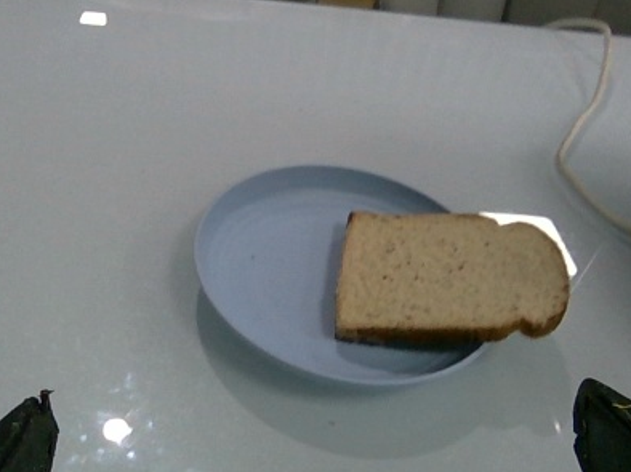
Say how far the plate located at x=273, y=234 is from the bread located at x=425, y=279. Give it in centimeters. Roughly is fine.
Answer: Roughly 11 cm in a straight line.
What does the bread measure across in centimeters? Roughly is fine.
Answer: Around 13 cm, I'd say.
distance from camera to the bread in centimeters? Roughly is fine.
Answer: The depth is 39 cm.
